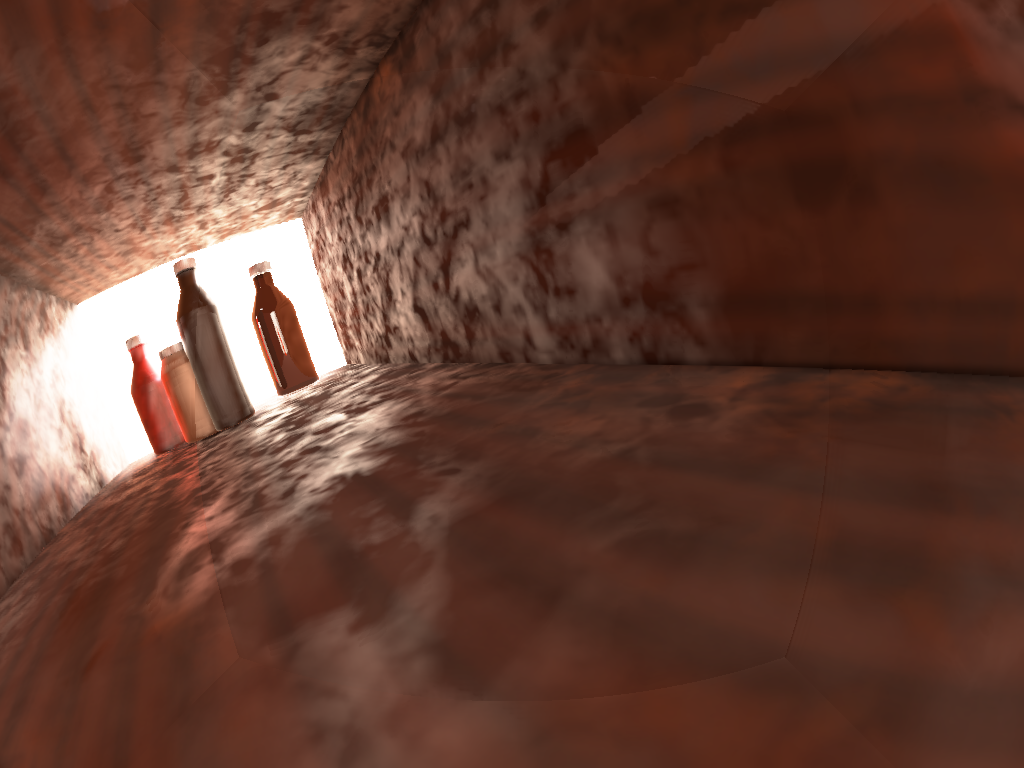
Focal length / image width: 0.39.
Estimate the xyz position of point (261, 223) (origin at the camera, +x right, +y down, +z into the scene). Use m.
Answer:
(-0.589, -0.377, 0.772)

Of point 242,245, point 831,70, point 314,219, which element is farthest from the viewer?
point 242,245

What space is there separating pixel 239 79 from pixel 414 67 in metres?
0.198

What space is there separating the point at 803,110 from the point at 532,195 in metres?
0.207

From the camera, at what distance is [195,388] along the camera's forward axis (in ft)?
1.844

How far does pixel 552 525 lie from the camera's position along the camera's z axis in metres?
0.135

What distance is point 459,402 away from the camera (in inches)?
12.62

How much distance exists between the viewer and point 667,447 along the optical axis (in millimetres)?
160

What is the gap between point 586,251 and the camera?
276 millimetres

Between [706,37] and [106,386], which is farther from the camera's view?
[106,386]

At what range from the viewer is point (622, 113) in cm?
20.4

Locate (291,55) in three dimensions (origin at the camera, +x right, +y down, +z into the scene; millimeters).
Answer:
(-234, -349, 282)

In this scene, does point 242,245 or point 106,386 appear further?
point 242,245

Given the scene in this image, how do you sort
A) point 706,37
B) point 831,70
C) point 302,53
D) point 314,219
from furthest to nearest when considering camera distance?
1. point 314,219
2. point 302,53
3. point 706,37
4. point 831,70

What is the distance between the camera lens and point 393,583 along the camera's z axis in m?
0.124

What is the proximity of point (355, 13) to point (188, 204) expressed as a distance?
467 millimetres

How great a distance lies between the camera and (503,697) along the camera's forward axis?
0.073 meters

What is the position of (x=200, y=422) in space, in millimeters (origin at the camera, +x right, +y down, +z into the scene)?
(-554, 68, 568)

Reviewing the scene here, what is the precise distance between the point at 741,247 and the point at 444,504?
202 mm

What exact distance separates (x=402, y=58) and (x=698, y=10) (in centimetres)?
33.8

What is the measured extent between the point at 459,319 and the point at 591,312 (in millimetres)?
194

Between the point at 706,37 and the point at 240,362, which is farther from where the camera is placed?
the point at 240,362

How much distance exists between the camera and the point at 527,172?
0.285 metres
